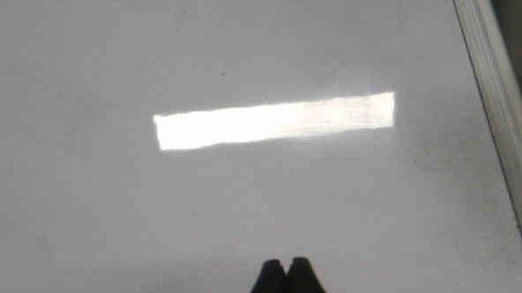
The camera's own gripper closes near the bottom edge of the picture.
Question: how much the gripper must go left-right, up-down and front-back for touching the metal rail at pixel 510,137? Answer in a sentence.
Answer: The fingertips need to go 11.0 cm to the right, 1.3 cm up and 10.2 cm forward.

